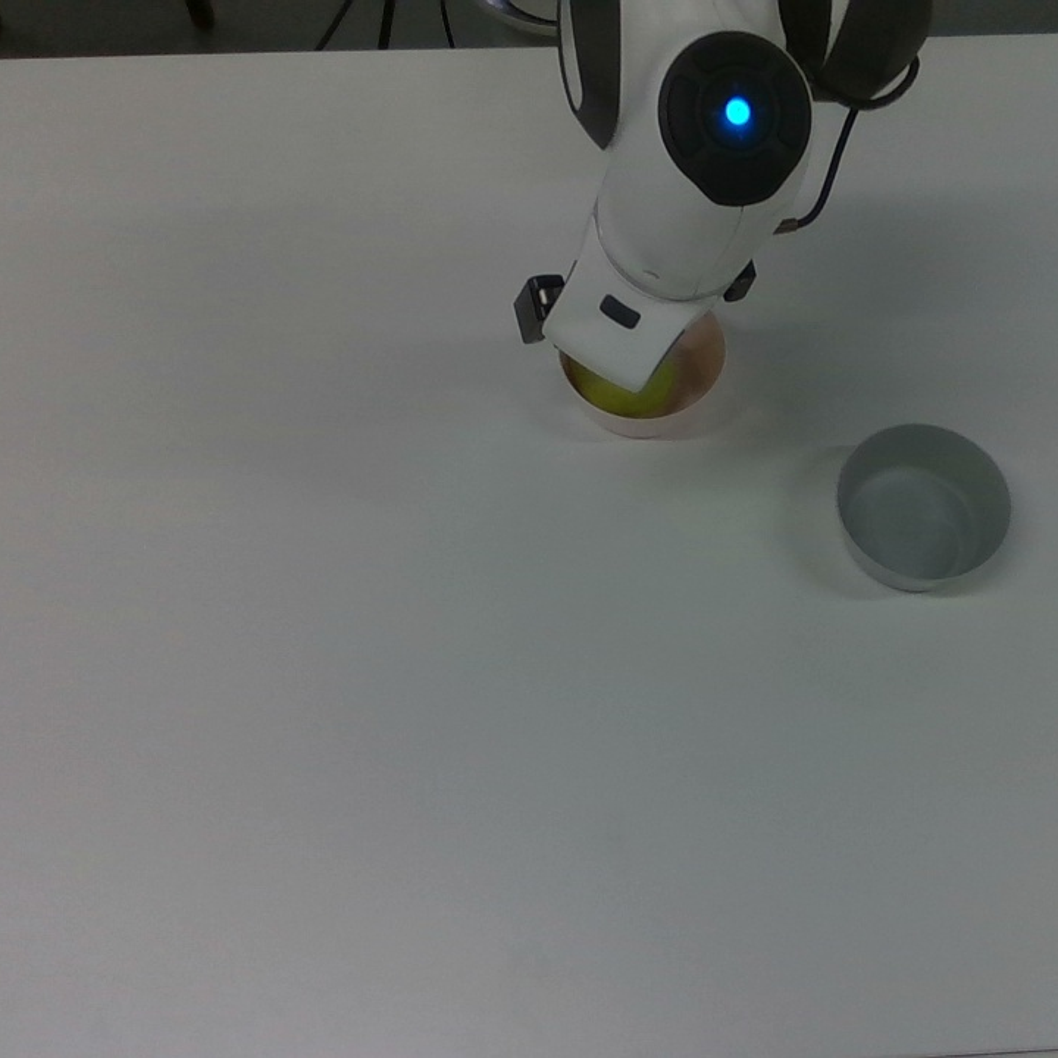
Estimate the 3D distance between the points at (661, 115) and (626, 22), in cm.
6.5
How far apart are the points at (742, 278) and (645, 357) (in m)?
0.145
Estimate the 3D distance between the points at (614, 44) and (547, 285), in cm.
21.3
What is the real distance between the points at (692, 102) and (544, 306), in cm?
25.1
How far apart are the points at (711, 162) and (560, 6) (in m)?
0.157
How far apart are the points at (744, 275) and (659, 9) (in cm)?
24.8
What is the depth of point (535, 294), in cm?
78.9
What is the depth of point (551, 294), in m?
0.789
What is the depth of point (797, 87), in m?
0.566
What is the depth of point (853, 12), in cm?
61.5
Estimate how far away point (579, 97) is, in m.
0.620
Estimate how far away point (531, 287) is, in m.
0.792
